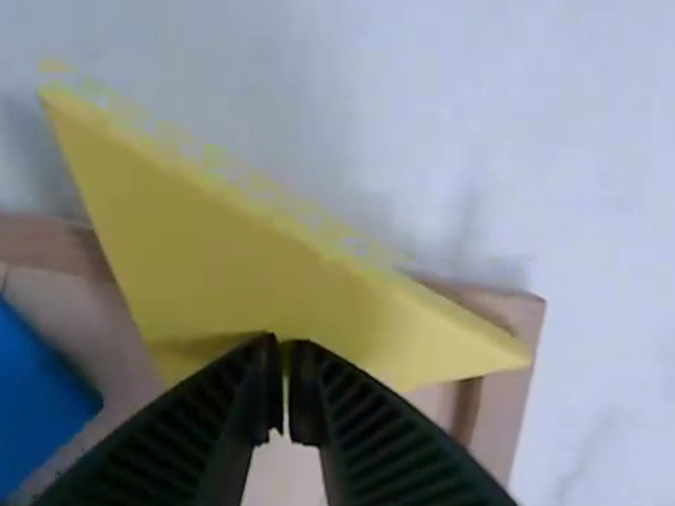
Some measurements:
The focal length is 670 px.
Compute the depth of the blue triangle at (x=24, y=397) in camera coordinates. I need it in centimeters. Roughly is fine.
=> 15 cm
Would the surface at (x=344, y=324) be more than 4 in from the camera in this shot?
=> Yes
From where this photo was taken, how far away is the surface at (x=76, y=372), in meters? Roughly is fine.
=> 0.15 m
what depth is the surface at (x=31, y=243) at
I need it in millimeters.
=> 147 mm
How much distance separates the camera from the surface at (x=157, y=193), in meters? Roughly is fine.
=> 0.13 m
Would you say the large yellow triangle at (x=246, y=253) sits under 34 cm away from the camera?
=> Yes
